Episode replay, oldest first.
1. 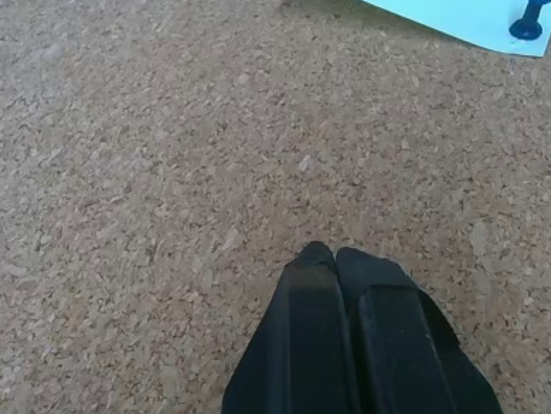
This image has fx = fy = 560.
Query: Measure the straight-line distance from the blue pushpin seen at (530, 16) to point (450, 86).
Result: 0.030 metres.
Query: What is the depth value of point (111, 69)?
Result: 0.159 metres.
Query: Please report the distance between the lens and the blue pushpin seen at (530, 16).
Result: 0.142 metres.
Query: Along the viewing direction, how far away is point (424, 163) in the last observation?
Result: 0.122 metres.
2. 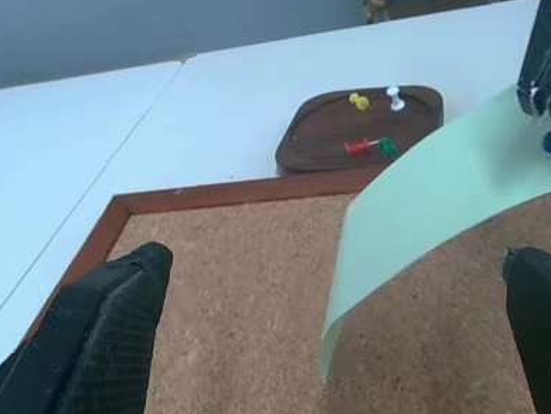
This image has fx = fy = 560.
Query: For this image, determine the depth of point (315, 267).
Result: 0.230 metres.
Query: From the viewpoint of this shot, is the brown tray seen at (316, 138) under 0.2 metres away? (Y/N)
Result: N.
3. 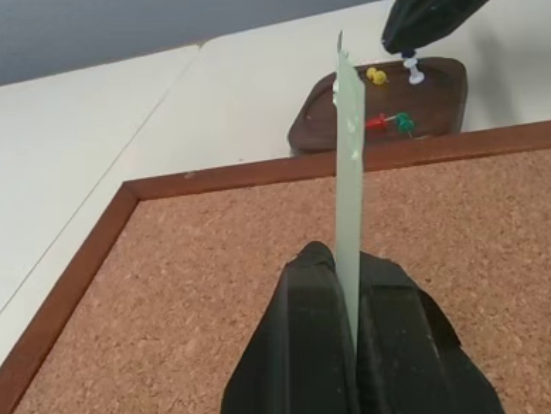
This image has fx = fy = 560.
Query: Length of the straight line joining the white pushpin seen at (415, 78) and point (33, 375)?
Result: 0.236 metres.
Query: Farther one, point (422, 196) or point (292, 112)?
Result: Point (292, 112).
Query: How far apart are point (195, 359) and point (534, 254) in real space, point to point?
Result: 0.119 metres.
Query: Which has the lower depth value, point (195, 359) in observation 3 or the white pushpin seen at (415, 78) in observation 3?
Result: Point (195, 359) in observation 3.
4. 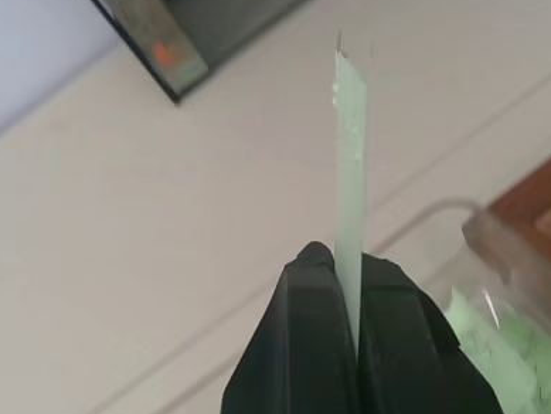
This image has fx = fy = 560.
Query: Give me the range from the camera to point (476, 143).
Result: 0.277 metres.
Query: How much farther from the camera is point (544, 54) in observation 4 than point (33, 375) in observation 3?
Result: 0.086 metres.
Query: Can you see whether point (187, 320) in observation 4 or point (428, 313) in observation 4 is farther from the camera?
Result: Point (187, 320) in observation 4.
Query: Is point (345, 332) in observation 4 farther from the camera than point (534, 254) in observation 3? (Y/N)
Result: N.
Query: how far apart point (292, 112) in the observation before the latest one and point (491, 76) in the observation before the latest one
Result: 0.118 metres.
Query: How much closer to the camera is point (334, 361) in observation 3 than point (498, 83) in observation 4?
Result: 0.234 metres.
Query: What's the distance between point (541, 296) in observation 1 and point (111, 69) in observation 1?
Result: 0.124 metres.
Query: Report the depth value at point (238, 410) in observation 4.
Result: 0.065 metres.
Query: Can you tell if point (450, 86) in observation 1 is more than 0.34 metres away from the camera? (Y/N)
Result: N.
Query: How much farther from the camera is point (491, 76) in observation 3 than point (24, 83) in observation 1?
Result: 0.146 metres.
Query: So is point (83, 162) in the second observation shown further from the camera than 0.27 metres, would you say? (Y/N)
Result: Y.
